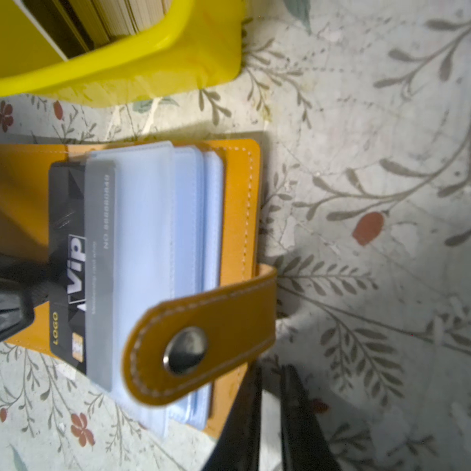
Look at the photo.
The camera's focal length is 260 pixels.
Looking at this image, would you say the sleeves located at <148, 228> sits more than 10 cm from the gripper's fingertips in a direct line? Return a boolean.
False
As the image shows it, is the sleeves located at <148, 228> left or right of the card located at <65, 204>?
right
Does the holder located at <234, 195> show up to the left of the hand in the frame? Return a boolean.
True
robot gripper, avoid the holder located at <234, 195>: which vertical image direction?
down
